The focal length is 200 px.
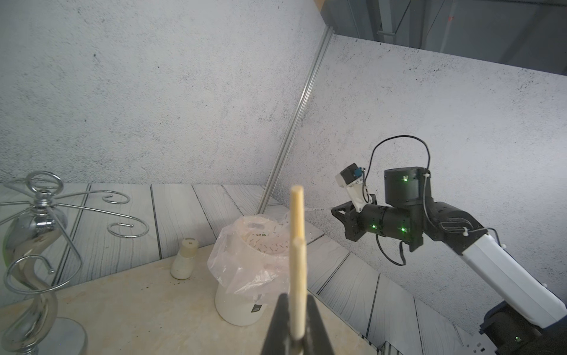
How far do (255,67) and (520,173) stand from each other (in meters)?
0.830

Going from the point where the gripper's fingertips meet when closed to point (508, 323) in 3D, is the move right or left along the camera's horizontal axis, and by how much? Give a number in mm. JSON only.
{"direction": "right", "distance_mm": 399}

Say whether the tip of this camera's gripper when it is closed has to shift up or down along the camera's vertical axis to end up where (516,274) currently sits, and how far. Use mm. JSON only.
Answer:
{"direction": "down", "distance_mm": 82}

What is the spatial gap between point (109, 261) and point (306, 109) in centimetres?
83.9

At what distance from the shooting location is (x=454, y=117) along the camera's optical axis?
0.621 metres

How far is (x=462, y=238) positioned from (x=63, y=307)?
0.806 metres

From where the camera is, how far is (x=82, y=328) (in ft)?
1.303

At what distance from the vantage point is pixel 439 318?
654mm

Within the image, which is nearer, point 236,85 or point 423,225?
point 423,225

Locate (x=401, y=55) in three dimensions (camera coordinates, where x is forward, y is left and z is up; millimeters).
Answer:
(687, -386, 433)

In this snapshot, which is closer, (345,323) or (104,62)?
(104,62)

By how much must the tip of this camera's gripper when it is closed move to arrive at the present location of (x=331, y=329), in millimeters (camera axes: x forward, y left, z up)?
(584, -139, -402)

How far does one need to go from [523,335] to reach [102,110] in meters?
0.885

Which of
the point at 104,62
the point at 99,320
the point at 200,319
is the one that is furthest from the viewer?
the point at 200,319

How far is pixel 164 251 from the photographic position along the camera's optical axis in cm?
65.8

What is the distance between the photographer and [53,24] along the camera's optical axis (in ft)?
1.044

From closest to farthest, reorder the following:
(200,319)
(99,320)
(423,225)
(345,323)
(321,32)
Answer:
1. (423,225)
2. (99,320)
3. (200,319)
4. (345,323)
5. (321,32)

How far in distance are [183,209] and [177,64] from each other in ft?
1.311

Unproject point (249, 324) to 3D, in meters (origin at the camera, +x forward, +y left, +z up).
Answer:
(0.564, 0.117, -0.362)

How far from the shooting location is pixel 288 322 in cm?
7.2

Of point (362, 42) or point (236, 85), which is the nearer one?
point (236, 85)

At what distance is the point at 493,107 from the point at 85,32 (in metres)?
0.972

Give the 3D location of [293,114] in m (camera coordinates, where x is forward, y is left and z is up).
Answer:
(0.905, -0.013, 0.315)

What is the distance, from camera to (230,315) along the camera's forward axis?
0.543 meters

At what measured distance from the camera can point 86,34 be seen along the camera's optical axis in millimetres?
347

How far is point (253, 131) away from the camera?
30.07 inches

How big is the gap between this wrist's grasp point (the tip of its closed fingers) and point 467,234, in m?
0.368
